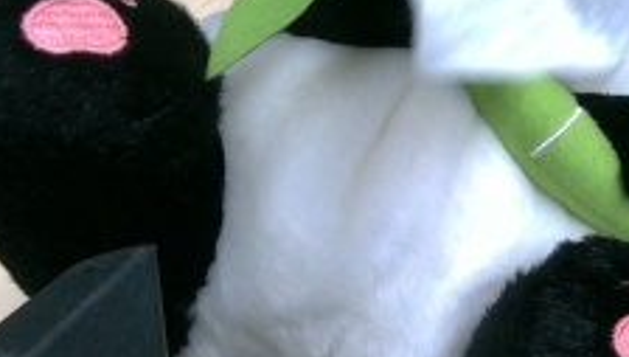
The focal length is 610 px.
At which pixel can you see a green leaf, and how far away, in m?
[568,147], 0.104 m

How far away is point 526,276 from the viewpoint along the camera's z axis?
0.318 ft

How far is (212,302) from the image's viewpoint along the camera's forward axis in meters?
0.111

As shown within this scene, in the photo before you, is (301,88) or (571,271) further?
(301,88)

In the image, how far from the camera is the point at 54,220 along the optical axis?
9.8cm

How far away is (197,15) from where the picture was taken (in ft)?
0.955

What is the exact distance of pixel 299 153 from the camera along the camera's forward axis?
0.115 metres

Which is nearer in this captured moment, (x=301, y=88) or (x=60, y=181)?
(x=60, y=181)

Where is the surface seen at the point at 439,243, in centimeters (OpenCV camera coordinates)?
(2.2, 1.1, 10.2)

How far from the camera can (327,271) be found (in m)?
0.105

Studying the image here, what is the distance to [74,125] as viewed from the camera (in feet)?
0.297

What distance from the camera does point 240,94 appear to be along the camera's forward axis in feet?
0.401

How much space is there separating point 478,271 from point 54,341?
6.6cm

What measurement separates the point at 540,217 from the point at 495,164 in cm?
1.3

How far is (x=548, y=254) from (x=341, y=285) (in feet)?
0.120

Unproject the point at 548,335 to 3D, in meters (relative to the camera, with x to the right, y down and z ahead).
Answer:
(0.036, 0.024, 0.087)
